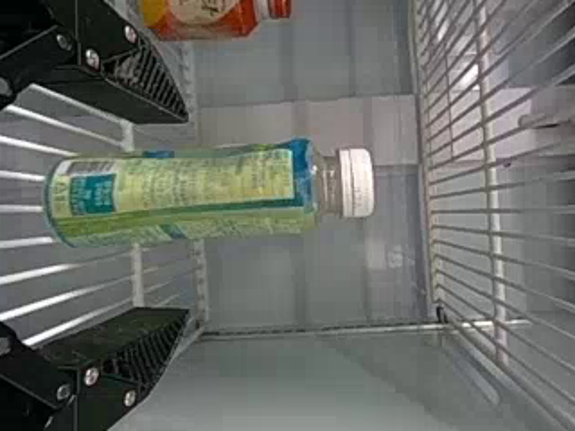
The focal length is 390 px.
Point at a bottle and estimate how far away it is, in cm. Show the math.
Position in the image: (153, 196)
Edge pixels: (45, 207), (373, 179)
Size in pixels = √((373 − 45)² + (207 − 179)²) = 329 px
Physical size ≈ 17.7 cm
Distance = focal length × physical size ÷ size in pixels = 390 × 17.7 ÷ 329 = 21.0 cm
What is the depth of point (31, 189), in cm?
47.3
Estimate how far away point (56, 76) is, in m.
0.120
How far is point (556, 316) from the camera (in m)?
0.449
